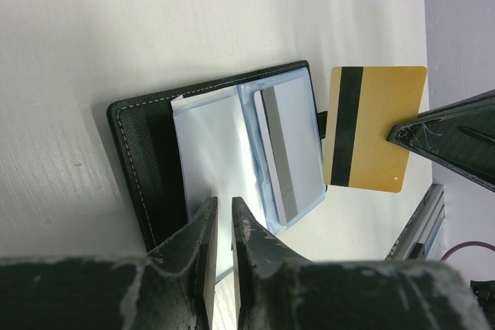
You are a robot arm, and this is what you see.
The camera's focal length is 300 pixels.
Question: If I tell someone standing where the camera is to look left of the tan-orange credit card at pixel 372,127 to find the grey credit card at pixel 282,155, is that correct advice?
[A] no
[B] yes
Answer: B

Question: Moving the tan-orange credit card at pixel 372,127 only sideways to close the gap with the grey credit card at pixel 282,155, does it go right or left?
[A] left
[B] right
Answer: A

